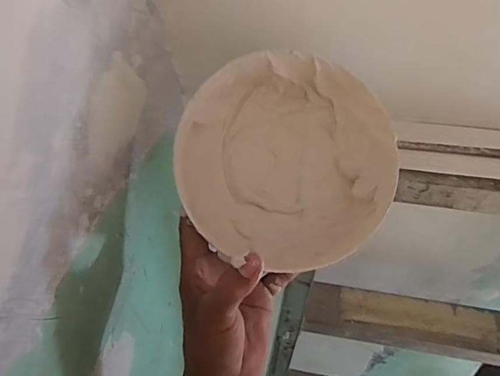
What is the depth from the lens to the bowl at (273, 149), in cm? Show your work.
Edge pixels: (173, 162), (398, 162)
Real span across the view ~ 19.3 cm
Span in the image = 398 - 173 = 225 px
Focal length ~ 450 px
Distance from the camera = focal length * real span / span in the image = 450 * 19.3 / 225 = 38.6 cm
